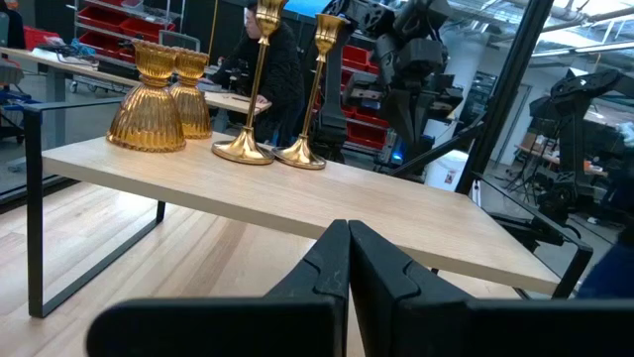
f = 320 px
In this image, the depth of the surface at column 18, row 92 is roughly 2.73 meters.
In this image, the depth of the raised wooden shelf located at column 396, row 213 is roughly 0.30 meters.
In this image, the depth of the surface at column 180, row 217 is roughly 0.48 meters.
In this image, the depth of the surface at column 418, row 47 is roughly 0.45 meters.
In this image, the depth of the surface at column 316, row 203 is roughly 0.27 meters.
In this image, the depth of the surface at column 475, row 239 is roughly 0.29 meters.
